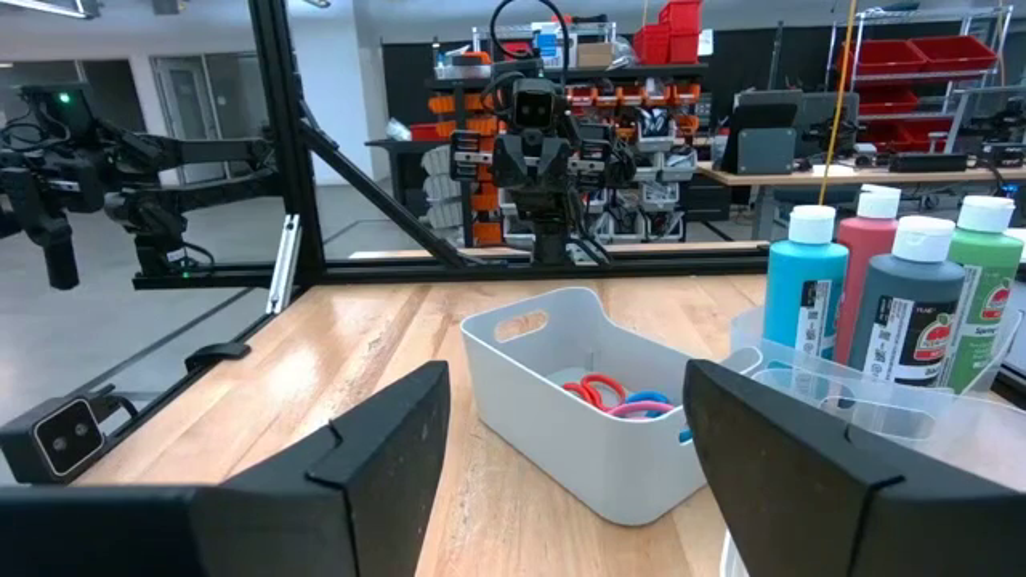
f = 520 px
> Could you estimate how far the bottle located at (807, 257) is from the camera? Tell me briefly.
Approximately 34 cm.
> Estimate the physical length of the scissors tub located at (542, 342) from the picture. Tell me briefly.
20 cm, roughly.
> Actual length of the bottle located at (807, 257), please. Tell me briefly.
Estimated 10 cm.
